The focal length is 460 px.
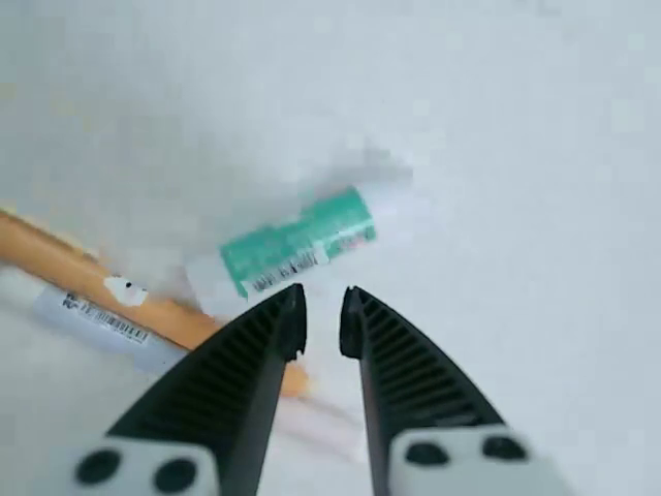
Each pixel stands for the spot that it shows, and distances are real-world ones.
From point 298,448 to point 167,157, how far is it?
118 millimetres

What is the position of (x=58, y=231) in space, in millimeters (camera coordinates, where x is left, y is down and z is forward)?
(95, -6, 157)

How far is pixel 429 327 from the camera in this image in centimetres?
18.5

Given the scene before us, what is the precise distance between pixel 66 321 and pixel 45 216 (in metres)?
0.04

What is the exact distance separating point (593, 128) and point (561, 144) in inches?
0.61

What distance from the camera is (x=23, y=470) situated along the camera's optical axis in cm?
16.2

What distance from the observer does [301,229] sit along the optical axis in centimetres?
16.8

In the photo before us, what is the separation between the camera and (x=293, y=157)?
0.17 m

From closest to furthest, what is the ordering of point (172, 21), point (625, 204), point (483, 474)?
1. point (483, 474)
2. point (172, 21)
3. point (625, 204)

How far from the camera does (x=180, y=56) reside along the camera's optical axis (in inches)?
6.22

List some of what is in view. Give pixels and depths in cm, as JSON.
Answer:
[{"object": "white pen", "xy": [94, 320], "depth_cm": 16.2}, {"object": "orange pencil", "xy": [41, 249], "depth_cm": 15.2}, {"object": "glue stick", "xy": [300, 249], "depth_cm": 16.8}]

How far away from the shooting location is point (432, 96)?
0.577ft

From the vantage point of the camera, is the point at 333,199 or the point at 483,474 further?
the point at 333,199

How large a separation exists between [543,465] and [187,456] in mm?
57

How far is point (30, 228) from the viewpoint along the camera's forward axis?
154 mm

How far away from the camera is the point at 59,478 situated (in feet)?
0.23

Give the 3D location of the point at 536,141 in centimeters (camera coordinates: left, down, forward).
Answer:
(-7.8, -4.3, 18.6)

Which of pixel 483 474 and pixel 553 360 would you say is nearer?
pixel 483 474
